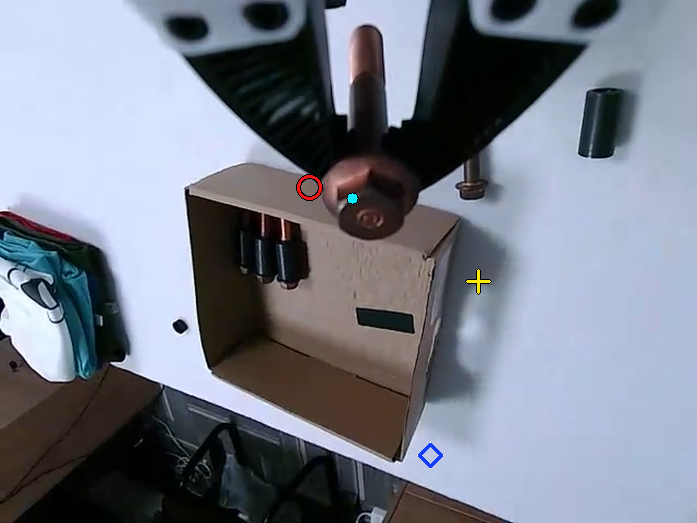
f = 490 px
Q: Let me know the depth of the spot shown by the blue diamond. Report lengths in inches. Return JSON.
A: {"result_in": 18.8}
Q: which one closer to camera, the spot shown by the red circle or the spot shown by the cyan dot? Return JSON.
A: {"result": "spot shown by the cyan dot"}
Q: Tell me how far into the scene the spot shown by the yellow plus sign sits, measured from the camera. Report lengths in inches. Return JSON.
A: {"result_in": 14.2}
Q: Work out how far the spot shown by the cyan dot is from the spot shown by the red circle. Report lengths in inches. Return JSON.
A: {"result_in": 10.2}
